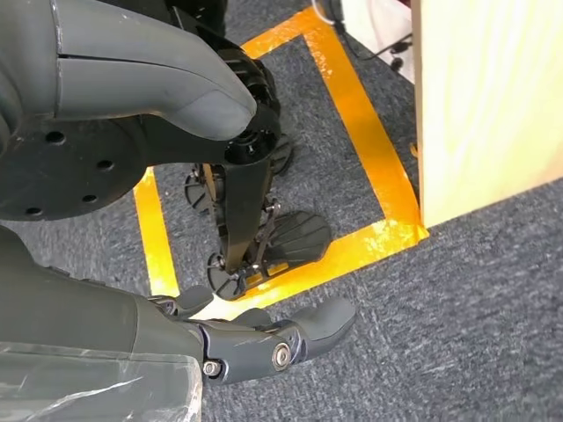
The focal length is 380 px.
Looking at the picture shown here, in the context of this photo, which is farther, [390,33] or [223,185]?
[390,33]

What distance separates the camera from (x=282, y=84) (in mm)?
1011

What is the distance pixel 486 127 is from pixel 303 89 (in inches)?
23.65

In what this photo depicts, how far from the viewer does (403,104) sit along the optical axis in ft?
2.897

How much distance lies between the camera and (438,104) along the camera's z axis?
37.8 cm

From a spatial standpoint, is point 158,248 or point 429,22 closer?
point 429,22

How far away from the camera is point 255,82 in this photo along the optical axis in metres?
0.354

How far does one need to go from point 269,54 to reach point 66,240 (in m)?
0.814

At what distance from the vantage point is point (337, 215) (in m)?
0.846

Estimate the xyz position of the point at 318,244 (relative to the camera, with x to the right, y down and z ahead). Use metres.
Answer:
(0.078, 0.072, 0.816)

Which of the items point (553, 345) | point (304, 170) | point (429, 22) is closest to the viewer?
point (429, 22)

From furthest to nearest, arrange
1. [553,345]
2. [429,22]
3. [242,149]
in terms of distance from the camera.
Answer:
[553,345], [242,149], [429,22]

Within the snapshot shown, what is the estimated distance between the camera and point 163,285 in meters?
0.942

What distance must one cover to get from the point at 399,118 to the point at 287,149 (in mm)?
262

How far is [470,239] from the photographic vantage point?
0.744 meters

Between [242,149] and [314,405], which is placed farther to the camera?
[314,405]

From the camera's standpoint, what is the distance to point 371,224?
81.4 centimetres

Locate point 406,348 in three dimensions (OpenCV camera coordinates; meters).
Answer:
(0.231, 0.256, 0.717)

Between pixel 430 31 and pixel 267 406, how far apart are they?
72.2cm

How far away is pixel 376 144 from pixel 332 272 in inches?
11.99

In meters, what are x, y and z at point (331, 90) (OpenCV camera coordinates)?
(0.121, -0.300, 0.956)

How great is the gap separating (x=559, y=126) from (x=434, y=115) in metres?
0.244

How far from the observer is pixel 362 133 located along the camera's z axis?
0.892 meters
